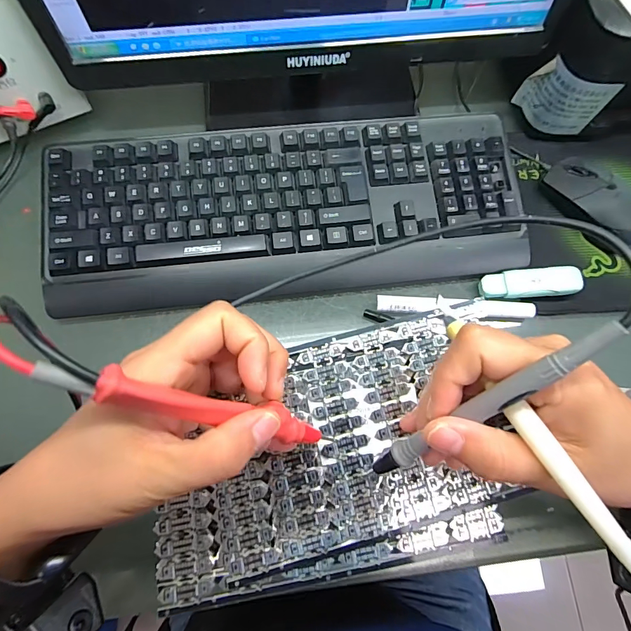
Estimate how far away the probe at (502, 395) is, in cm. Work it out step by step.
Endpoints: (373, 470), (630, 323)
Physical size ~ 12.9 cm
Size in pixels = sqrt((630 - 373)**2 + (470 - 323)**2) = 296 px
Focal length ~ 370 px
Depth = focal length * physical size / size in pixels = 370 * 12.9 / 296 = 16.1 cm
